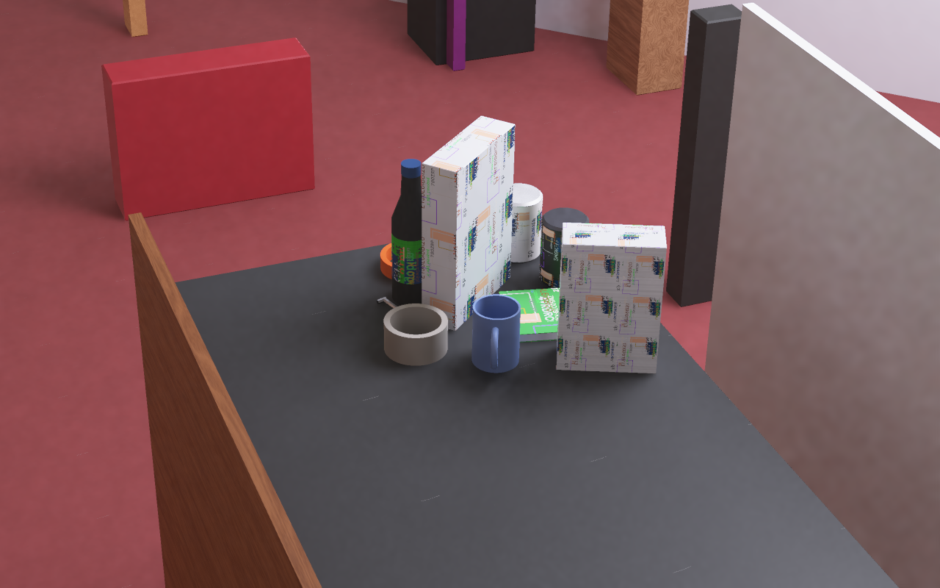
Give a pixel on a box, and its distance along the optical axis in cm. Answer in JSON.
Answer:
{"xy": [610, 297], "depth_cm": 246.3}

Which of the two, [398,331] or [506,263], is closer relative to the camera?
[398,331]

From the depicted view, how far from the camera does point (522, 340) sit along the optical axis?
8.506ft

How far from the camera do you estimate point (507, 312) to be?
8.340 feet

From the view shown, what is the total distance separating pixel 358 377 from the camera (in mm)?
2508

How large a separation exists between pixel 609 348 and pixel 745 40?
67.9cm

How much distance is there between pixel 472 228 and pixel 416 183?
0.11 metres

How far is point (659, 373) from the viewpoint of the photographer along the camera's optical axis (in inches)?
99.59

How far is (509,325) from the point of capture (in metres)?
2.49

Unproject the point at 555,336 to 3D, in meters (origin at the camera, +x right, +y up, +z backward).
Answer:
(0.128, -0.064, -2.597)

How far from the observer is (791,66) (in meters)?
2.77

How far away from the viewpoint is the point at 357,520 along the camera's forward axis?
2.23m

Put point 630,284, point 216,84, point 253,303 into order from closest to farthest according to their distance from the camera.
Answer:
1. point 630,284
2. point 253,303
3. point 216,84

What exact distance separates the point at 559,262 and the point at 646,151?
2199 mm

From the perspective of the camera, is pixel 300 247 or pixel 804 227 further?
pixel 300 247

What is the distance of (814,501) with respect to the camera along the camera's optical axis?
2.28 meters

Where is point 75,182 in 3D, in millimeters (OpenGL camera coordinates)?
(-1049, 296, -4631)

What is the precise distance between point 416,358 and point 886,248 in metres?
0.72
